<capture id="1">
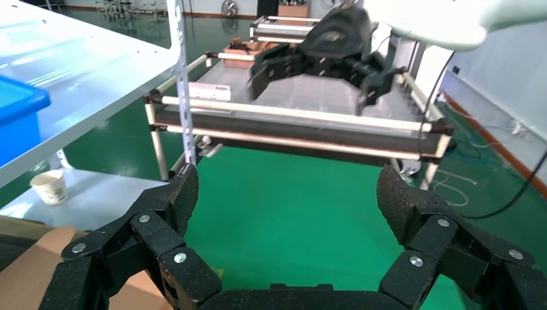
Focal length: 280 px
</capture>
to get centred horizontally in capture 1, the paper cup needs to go right.
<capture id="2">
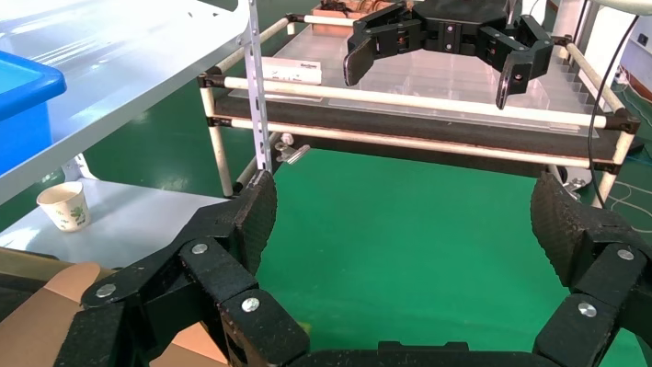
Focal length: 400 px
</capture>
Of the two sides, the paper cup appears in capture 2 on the left.
